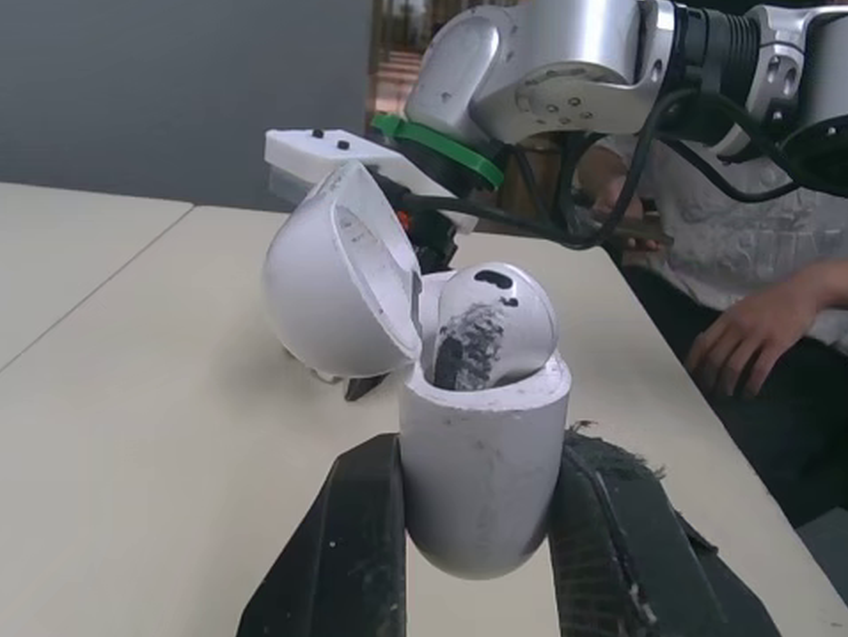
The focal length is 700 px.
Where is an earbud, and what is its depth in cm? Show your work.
Position in the image: (499, 334)
Endpoints: (490, 387), (505, 264)
Span in the image = √((505 - 490)² + (387 - 264)²) = 124 px
Physical span ≈ 1.4 cm
Distance from the camera = focal length × physical span / span in the image = 700 × 1.4 / 124 = 7.9 cm
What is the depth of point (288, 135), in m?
0.326
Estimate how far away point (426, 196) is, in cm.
33.2
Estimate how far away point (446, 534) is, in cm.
8.3
